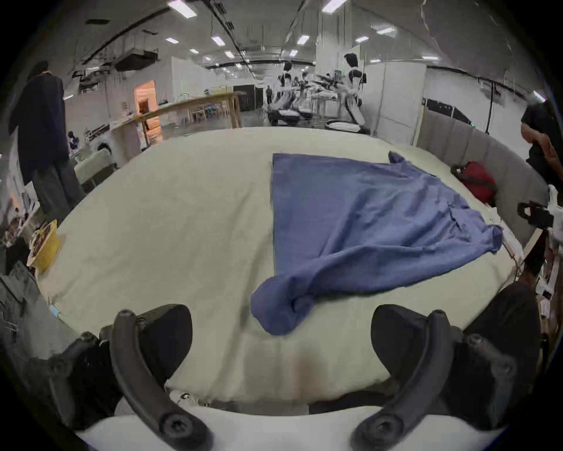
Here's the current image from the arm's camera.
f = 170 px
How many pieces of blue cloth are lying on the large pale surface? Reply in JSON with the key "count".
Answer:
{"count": 1}
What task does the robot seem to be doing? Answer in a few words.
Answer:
Folding or flattening cloth
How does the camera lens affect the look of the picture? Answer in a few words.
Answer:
Wide-angle distortion, dark corners
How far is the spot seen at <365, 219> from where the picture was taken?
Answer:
26 centimetres
